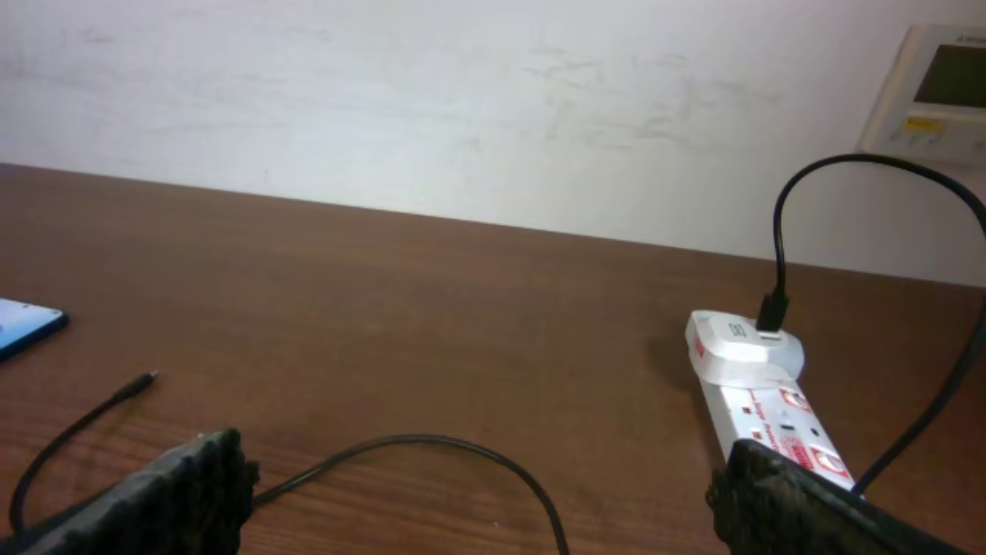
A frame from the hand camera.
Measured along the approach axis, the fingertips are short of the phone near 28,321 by 254 mm.
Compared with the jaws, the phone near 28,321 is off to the left.
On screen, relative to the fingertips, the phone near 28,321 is higher.
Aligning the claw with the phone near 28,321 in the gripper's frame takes 352 mm left and 117 mm down.
